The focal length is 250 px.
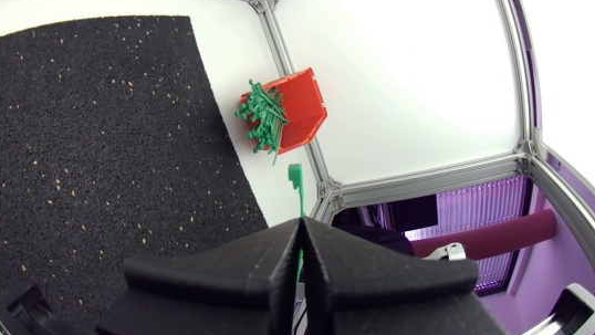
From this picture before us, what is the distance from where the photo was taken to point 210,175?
1.315ft

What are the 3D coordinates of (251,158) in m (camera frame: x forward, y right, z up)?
(0.536, -0.099, 0.019)

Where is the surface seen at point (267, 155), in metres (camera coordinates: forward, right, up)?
(0.598, -0.073, 0.029)

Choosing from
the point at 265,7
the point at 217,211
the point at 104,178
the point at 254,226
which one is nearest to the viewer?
the point at 104,178

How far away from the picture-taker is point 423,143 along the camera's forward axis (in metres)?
0.731

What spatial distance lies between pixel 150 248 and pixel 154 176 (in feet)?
0.316

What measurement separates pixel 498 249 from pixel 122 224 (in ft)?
9.473

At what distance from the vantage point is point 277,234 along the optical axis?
8.2cm

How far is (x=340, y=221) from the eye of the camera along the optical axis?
1215mm

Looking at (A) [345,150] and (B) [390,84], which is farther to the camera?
(A) [345,150]

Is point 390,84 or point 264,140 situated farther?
point 390,84

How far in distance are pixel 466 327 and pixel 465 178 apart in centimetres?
85.5

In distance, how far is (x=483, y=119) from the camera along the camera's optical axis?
0.625m

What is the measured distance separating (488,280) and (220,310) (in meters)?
4.415

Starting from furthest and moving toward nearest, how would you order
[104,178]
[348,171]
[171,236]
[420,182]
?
[348,171] > [420,182] > [171,236] > [104,178]

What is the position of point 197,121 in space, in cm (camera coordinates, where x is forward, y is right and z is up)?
(38.9, -16.7, 7.6)

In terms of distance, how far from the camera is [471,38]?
0.535 meters

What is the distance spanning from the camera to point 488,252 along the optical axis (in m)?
1.913

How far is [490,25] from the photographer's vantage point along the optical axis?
1.612 ft

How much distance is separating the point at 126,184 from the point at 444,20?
83.0 cm

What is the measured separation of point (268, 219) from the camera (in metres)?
0.553

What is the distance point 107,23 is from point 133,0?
89 millimetres

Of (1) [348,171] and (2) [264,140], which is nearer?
(2) [264,140]
